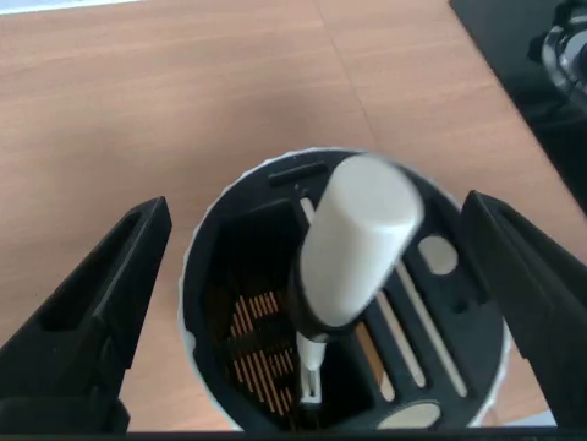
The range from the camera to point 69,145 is 39.9cm.
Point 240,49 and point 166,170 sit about 19.4cm from each other.
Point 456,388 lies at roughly 15.1cm from the camera.
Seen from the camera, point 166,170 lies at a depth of 40.3cm.
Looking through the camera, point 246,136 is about 43.4cm away.
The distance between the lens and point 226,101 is 45.2cm.
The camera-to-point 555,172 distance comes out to 47.5cm.
